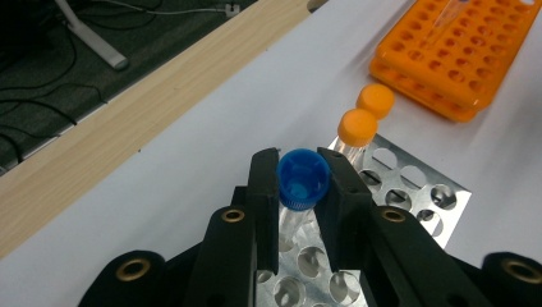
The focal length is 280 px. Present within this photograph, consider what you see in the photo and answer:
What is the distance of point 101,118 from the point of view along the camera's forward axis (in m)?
0.333

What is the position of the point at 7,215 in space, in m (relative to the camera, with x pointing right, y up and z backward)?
(-0.266, -0.062, -0.278)

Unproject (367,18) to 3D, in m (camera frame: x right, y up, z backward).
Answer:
(0.136, 0.192, -0.391)

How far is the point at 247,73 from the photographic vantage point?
1.116 ft

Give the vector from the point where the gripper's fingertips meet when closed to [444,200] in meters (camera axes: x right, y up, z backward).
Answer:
(0.112, -0.025, -0.080)

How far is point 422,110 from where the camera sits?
319 mm

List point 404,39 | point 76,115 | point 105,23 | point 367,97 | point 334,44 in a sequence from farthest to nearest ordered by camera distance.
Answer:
point 105,23
point 76,115
point 334,44
point 404,39
point 367,97

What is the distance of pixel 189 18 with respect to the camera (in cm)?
139.0

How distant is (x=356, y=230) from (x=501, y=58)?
0.336 meters

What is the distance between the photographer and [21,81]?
3.895 ft

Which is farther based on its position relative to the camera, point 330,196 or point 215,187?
point 215,187

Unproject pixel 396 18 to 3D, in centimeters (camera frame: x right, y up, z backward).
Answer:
(17.9, 19.2, -39.2)

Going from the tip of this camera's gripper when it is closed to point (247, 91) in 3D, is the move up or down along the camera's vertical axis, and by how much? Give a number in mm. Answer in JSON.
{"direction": "up", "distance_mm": 81}

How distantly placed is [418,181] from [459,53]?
0.187 meters

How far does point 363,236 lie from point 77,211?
0.913 feet

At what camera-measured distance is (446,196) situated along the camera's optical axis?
0.195 m

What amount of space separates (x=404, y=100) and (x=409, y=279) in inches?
12.46

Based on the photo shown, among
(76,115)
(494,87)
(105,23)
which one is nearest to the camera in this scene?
(494,87)

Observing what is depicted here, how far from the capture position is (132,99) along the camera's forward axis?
0.346 metres

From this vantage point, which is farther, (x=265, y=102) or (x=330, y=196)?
(x=265, y=102)

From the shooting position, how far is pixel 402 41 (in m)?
0.302

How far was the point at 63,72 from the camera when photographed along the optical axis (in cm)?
121.5

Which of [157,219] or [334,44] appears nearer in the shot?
[157,219]

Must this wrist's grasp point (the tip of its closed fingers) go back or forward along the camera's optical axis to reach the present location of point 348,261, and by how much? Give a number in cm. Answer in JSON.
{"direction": "back", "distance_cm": 3.3}

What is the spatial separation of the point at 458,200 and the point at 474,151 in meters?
0.140

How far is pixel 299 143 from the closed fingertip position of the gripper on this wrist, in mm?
185

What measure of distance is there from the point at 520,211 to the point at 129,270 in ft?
1.129
